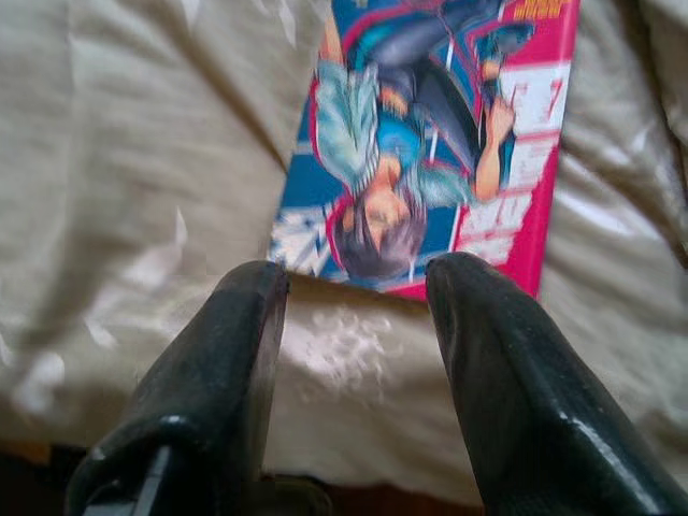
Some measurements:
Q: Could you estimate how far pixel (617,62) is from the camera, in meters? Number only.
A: 0.248
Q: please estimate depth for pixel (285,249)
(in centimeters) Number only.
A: 22.6
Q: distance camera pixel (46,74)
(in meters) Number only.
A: 0.236
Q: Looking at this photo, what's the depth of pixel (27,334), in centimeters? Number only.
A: 22.3
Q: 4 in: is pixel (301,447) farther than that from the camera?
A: Yes.
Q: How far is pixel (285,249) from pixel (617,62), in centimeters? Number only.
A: 22.3
